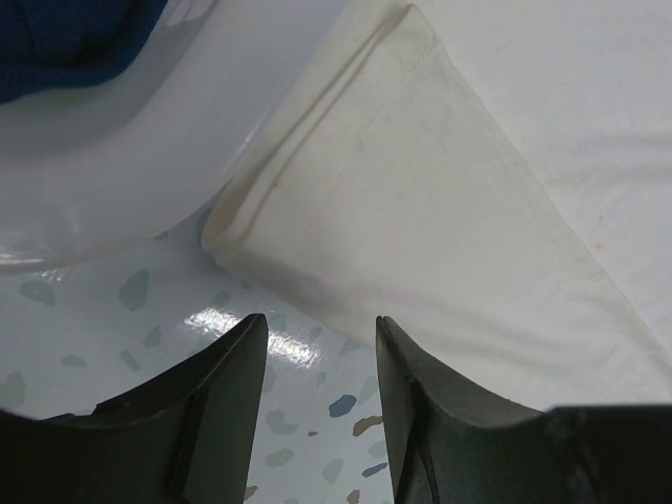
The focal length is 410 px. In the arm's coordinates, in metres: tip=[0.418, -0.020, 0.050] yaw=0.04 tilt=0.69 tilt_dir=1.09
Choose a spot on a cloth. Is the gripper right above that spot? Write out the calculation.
Cloth: at (385, 200)
Where the gripper would land: (290, 288)
Gap right in the picture ≈ 0.047 m
Gap up in the picture ≈ 0.038 m
Picture right, in the arm's axes = (cos(yaw), sin(yaw)) = (cos(0.04), sin(0.04)) = (0.999, 0.040)
Picture up, in the arm's axes = (-sin(yaw), cos(yaw)) = (-0.040, 0.999)
Move = gap right * picture right + gap up * picture up = 0.047 * (0.999, 0.040) + 0.038 * (-0.040, 0.999) = (0.045, 0.040) m
New position = tip + move = (0.418, -0.020) + (0.045, 0.040) = (0.463, 0.020) m
Distance to move = sqrt(0.045^2 + 0.040^2) = 0.060 m
Lined up (within 0.02 m)? 0.060 >= 0.02, so no
